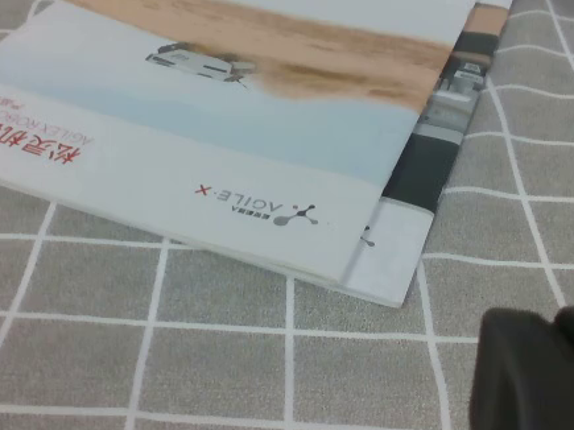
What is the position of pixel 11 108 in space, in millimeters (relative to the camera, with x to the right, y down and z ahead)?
(-130, -50, 371)

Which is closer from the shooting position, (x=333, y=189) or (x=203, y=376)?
(x=203, y=376)

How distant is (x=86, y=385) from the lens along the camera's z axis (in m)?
0.260

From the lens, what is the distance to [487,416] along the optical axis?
112 millimetres

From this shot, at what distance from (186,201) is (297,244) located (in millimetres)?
51

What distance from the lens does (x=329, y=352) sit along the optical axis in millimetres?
276

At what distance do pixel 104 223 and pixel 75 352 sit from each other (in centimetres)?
6.5

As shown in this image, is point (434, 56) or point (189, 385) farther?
point (434, 56)

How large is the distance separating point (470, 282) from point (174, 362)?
11.4cm

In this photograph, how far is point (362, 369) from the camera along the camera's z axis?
0.272 m

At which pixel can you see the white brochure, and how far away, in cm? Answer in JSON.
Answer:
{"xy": [218, 96], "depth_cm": 38.3}

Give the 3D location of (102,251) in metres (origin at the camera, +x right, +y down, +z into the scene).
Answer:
(-0.072, 0.014, 0.307)

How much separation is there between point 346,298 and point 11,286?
12.3 cm

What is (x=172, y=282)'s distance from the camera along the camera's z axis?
0.972 ft

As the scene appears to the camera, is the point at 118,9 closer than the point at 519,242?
No

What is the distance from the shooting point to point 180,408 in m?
0.256

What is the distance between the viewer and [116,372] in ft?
0.869

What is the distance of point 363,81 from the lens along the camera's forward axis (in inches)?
15.70
